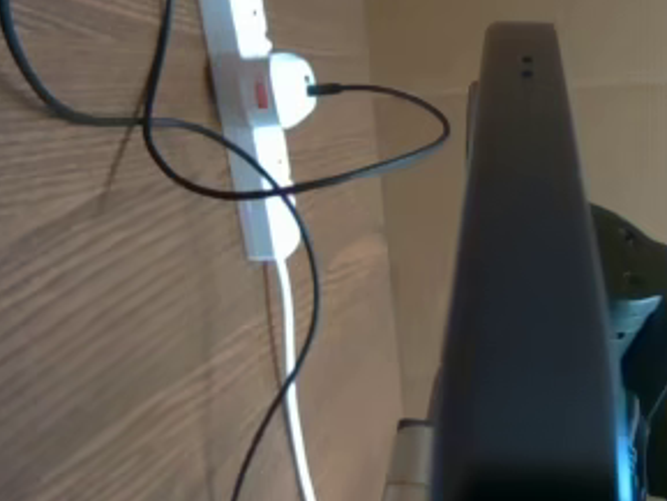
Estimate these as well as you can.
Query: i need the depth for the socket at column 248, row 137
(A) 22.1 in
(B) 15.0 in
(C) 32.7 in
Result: (A)
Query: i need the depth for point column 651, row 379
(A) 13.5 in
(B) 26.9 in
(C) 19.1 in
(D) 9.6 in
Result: (D)
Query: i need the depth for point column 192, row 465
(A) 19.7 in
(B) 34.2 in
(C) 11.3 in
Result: (A)
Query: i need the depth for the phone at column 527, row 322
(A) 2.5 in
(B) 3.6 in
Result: (A)
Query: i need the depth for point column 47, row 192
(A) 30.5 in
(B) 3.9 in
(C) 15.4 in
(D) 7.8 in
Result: (C)
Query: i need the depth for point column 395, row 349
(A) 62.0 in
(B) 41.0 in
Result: (B)
